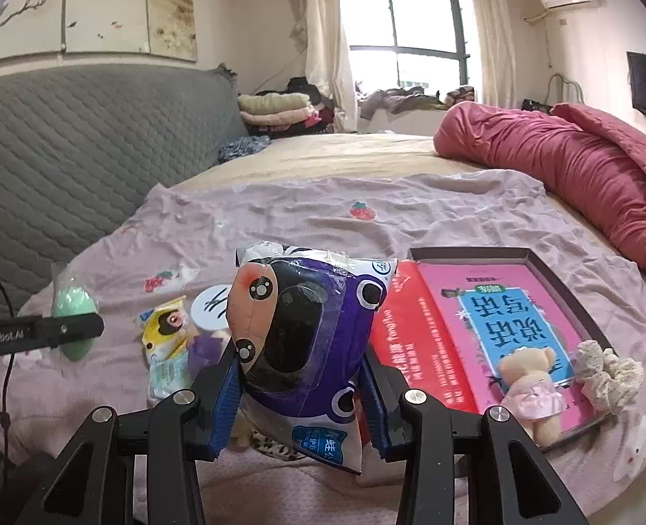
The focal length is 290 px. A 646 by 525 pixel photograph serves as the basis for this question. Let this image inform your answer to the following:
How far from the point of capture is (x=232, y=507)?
0.150 metres

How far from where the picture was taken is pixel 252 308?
0.099m

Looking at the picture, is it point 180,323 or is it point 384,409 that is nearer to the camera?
point 384,409

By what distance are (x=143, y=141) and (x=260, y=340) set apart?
3.461 ft

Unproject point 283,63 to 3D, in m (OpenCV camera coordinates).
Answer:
(-0.353, -2.003, 2.353)

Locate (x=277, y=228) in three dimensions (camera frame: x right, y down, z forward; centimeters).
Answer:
(-8.8, -6.7, 55.6)

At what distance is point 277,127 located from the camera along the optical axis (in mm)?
1842

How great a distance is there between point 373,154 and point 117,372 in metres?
1.176

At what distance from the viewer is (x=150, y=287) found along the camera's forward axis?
397 mm

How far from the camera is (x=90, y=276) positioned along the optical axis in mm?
421

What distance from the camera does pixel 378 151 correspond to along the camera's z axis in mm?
1215

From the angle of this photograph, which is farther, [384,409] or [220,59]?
[220,59]

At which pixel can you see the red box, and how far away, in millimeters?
(470, 321), 302 millimeters

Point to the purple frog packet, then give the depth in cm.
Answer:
[308, 344], 9.6 cm

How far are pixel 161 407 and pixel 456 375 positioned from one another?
0.528ft

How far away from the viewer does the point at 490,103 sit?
231.5 cm

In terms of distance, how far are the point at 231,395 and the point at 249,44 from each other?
318.3 centimetres

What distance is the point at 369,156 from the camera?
1127 mm

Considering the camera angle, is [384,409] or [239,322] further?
[239,322]
